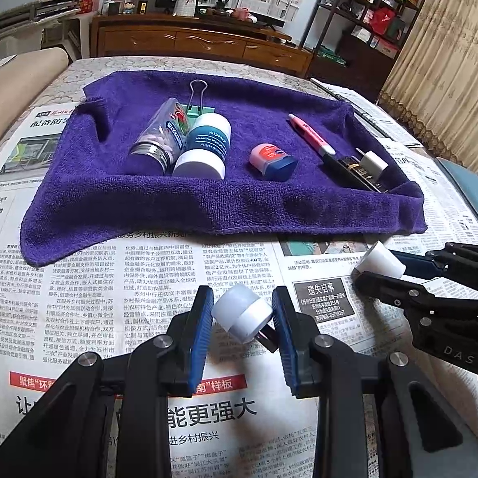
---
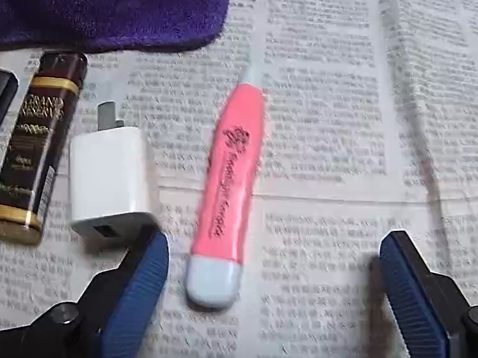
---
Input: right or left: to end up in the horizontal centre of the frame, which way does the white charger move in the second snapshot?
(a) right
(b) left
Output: a
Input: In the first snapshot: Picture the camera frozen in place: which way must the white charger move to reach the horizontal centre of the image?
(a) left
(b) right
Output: a
